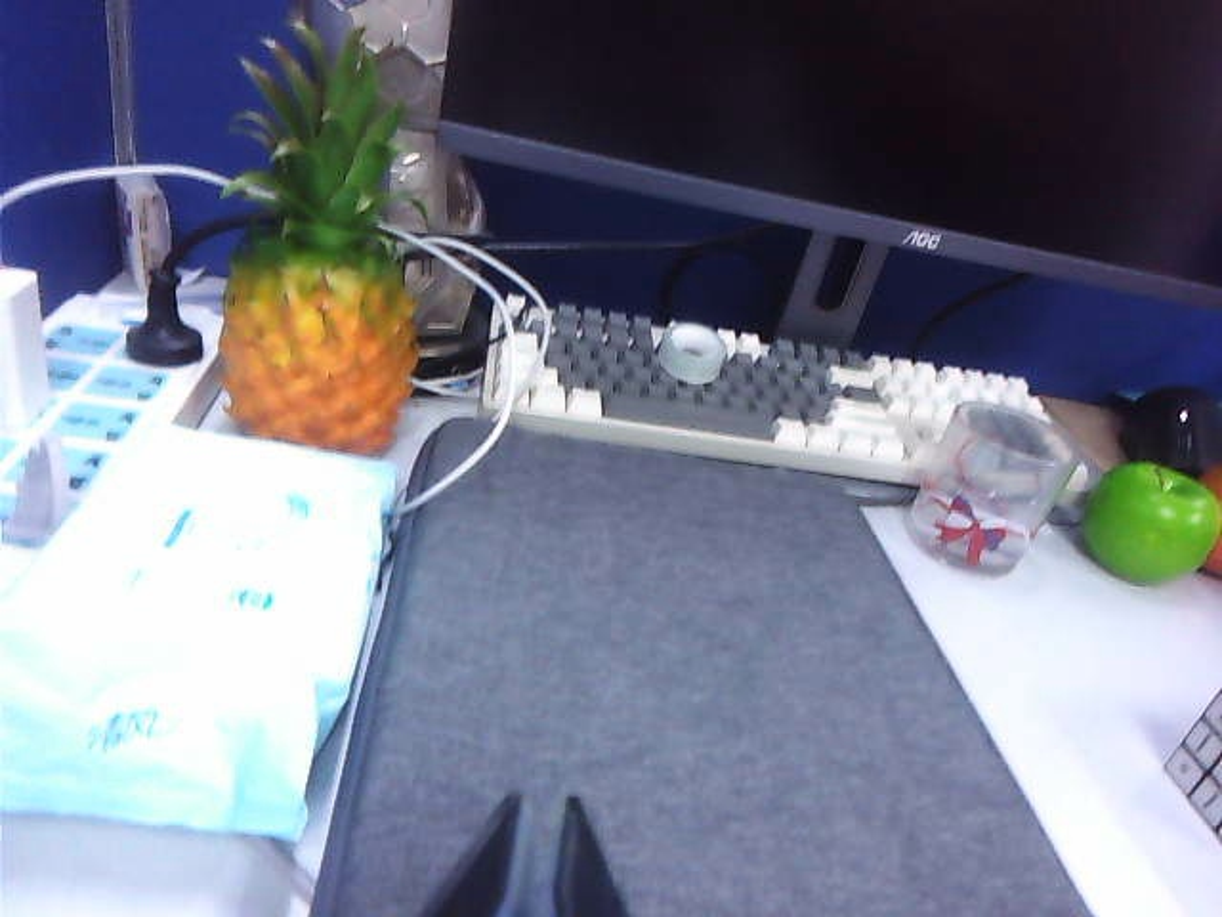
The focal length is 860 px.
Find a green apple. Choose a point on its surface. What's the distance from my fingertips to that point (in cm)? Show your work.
Where the fingertips would meet: pixel (542, 808), depth ~ 9.5 cm
Green apple: pixel (1152, 520), depth ~ 56.7 cm
Forward = object depth - fingertip depth = 56.7 - 9.5 = 47.2 cm
Right of the fingertips ~ 35.1 cm
Down from the fingertips ~ 0.1 cm
Distance = sqrt(forward**2 + right**2 + down**2) = sqrt(47.2**2 + 35.1**2 + 0.1**2) = 58.8 cm
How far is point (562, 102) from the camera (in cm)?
48.8
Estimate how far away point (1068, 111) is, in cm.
52.6
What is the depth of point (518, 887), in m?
0.08
